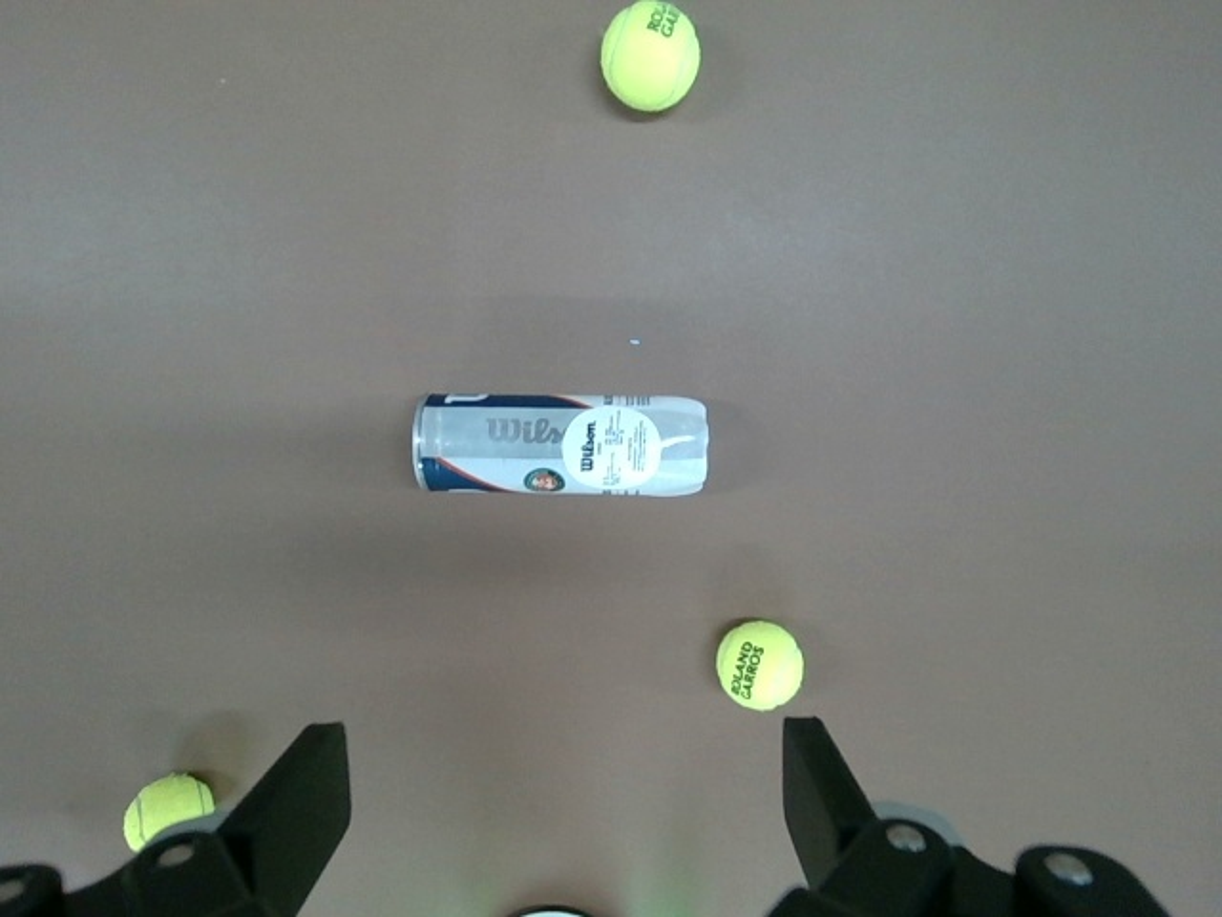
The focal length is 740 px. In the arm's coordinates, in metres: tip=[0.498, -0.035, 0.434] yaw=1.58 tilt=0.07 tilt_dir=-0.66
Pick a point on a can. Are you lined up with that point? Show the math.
Can: pixel (478, 444)
Spot straight below the gripper: (617, 457)
Error right in the picture ≈ -0.099 m
Error up in the picture ≈ 0.011 m
Picture right, in the arm's axes = (cos(yaw), sin(yaw)) = (cos(1.58), sin(1.58)) = (-0.009, 1.000)
Picture up, in the arm's axes = (-sin(yaw), cos(yaw)) = (-1.000, -0.009)
Move = error right × picture right + error up × picture up = -0.099 × (-0.009, 1.000) + 0.011 × (-1.000, -0.009) = (-0.010, -0.099) m
Target = tip + move = (0.498, -0.035) + (-0.010, -0.099) = (0.488, -0.134) m
Length of the move = √((-0.010)² + (-0.099)²) = 0.100 m
Lined up (within 0.02 m)? 0.100 ≥ 0.02, so no
